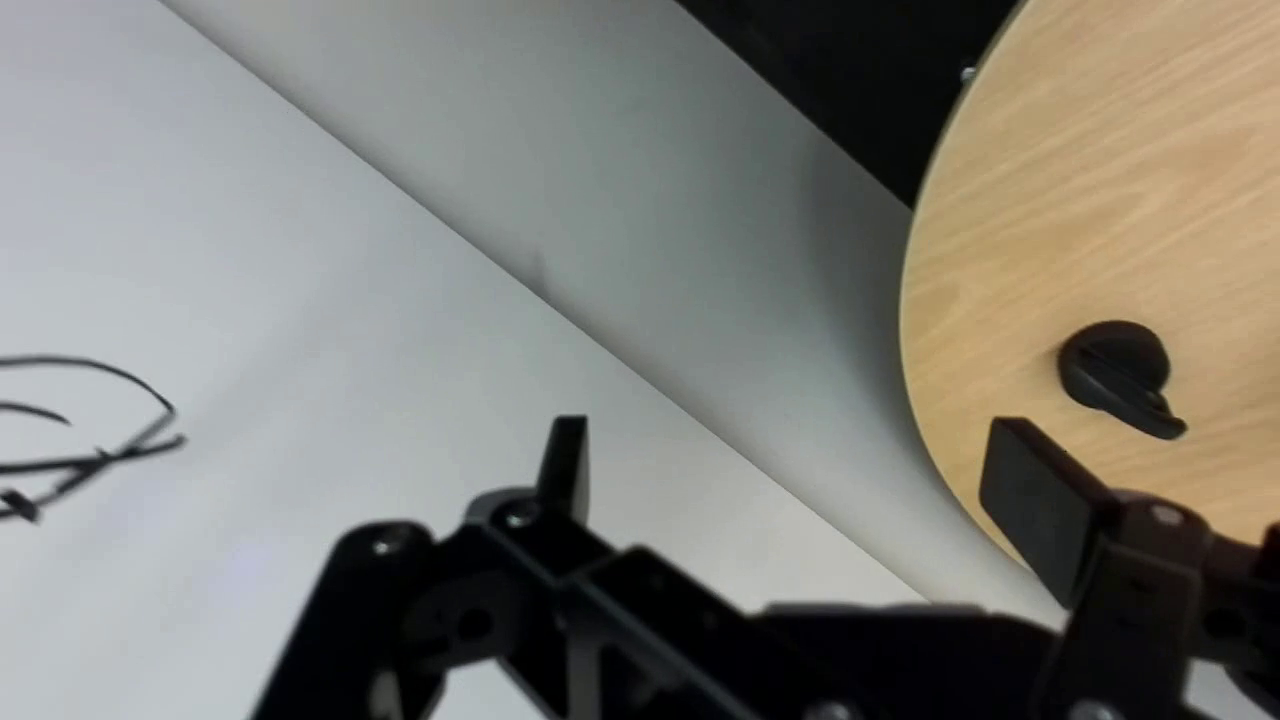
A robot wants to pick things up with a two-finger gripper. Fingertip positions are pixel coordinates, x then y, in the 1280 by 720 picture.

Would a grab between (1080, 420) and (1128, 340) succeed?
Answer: Yes

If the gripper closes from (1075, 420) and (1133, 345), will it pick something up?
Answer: Yes

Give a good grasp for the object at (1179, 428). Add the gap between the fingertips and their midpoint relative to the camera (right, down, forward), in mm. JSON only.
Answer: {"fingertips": [[1118, 433], [1173, 356]], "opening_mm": 75, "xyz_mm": [362, 24, 533]}

